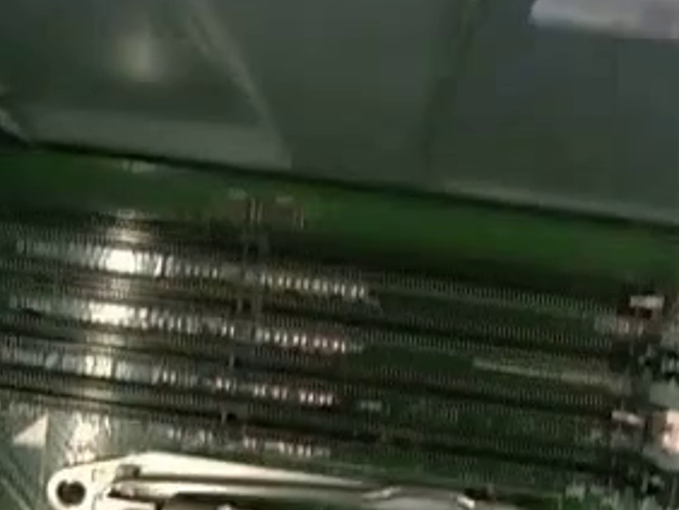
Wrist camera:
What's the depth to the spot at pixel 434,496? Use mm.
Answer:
The spot at pixel 434,496 sits about 172 mm away.
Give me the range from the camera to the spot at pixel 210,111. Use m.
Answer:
About 0.134 m from the camera.
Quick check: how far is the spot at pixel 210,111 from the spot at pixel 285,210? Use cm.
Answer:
approx 4.5 cm
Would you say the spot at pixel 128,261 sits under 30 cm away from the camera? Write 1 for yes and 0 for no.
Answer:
1
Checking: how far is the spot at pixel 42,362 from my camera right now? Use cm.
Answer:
Around 17.7 cm.
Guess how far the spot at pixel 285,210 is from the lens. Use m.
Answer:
It's roughly 0.177 m from the lens.
